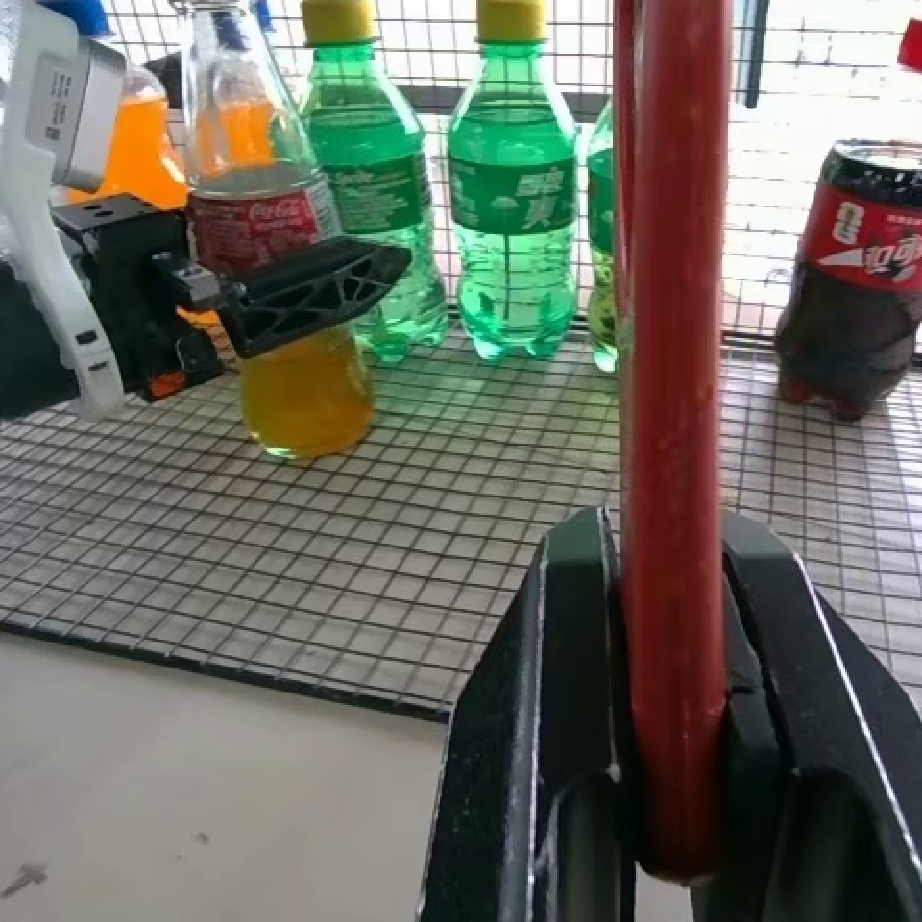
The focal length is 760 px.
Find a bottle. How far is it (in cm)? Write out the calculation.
Location: (511, 125)
Edge pixels: (452, 180), (575, 180)
Size in pixels = 575 - 452 = 123 px
Real size ~ 5.7 cm
Distance from the camera = focal length * real size / size in pixels = 760 * 5.7 / 123 = 35.2 cm
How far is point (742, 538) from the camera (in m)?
0.079
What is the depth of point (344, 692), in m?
0.228
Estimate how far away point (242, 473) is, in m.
0.322
